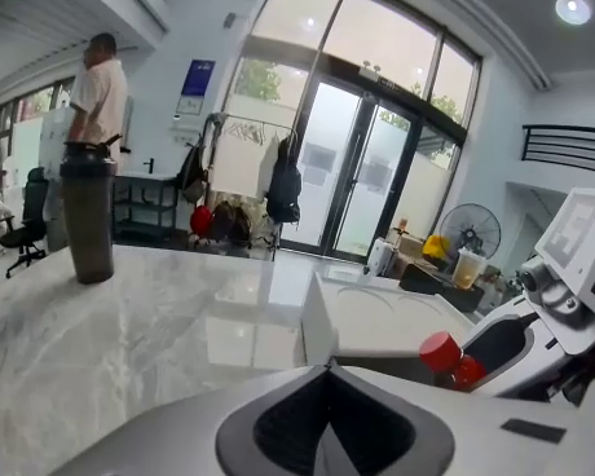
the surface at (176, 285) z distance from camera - 0.301 meters.
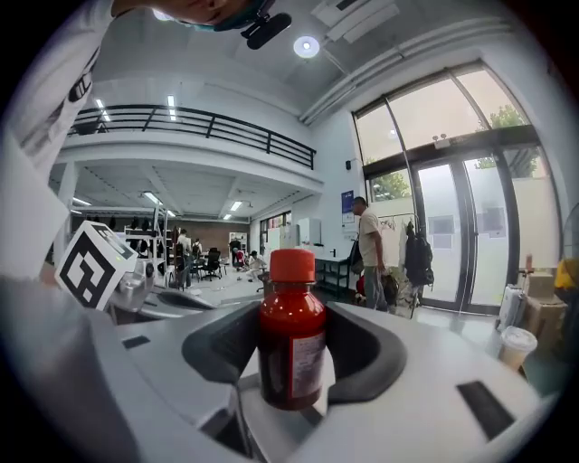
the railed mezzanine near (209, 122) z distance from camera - 2.064 meters.
